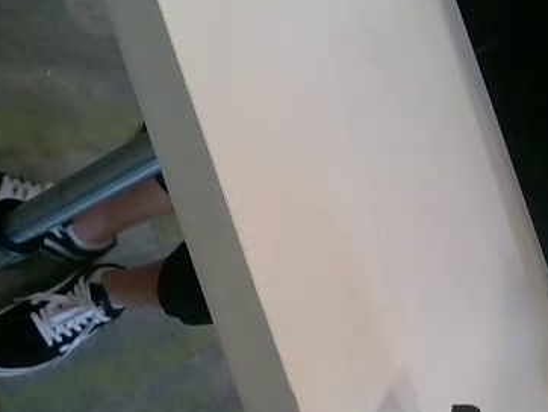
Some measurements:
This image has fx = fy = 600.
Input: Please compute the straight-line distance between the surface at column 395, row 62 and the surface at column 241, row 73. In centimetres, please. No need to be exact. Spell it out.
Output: fourteen centimetres
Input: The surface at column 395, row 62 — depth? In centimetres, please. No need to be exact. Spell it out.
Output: twenty-nine centimetres
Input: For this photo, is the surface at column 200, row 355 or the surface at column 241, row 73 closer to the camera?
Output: the surface at column 241, row 73
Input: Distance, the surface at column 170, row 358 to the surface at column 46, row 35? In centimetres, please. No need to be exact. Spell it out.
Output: sixty-four centimetres
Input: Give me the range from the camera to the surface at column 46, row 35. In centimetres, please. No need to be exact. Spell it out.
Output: one hundred eighteen centimetres
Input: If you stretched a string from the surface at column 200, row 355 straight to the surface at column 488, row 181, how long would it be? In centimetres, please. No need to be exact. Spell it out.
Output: ninety-two centimetres
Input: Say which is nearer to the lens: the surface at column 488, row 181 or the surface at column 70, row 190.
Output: the surface at column 488, row 181
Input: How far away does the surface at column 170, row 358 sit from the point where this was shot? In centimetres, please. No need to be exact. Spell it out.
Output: one hundred fourteen centimetres
